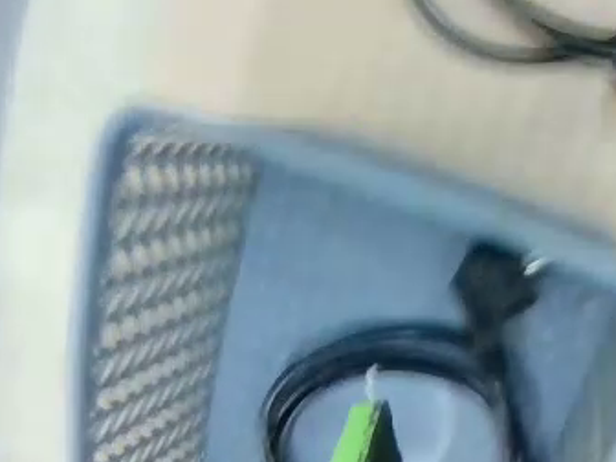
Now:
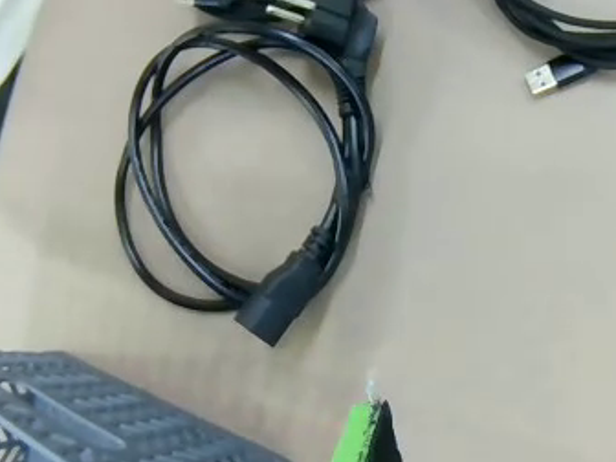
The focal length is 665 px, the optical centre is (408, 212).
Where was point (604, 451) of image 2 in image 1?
out of view
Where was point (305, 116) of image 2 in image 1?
out of view
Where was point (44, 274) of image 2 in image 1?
[266, 32]
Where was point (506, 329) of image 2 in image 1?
out of view
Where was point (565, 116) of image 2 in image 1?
out of view
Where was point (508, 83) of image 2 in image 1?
out of view
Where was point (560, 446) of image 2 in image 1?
out of view
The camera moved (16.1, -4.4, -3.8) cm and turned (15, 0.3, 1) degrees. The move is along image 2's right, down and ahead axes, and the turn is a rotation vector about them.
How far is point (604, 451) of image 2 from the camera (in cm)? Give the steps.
Same point in image 1: out of view, so can't triangulate
Depth by eye ≈ 28.6 cm
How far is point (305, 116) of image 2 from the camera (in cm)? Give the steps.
Same point in image 1: out of view, so can't triangulate
Depth by eye ≈ 34.5 cm
